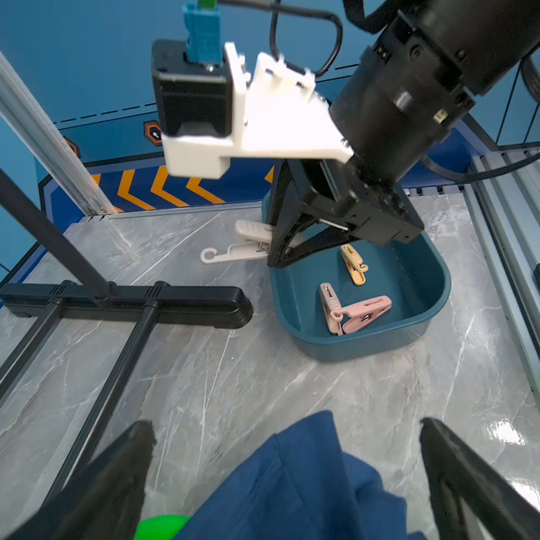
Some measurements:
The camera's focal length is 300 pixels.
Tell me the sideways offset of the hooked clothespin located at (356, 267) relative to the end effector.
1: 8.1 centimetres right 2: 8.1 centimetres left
1: 8.1 centimetres right

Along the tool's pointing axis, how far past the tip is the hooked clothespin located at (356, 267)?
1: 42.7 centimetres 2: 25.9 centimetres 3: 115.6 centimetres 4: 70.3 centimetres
2: 25.9 centimetres

